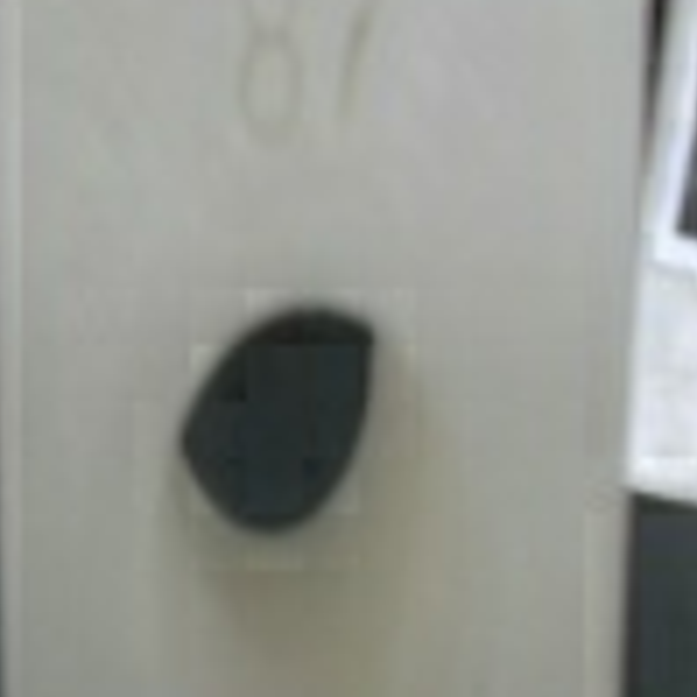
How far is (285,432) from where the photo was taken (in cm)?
18.2

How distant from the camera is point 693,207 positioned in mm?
155

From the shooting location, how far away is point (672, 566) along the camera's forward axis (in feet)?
0.642

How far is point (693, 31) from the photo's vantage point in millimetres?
152

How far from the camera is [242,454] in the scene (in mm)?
180

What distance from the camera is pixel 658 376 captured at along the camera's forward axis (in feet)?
0.516

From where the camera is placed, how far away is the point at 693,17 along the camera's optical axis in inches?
5.98

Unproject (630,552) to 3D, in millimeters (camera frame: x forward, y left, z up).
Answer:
(195, -47, -20)

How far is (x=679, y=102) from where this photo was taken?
15.3 cm

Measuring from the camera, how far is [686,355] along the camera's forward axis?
0.518 ft
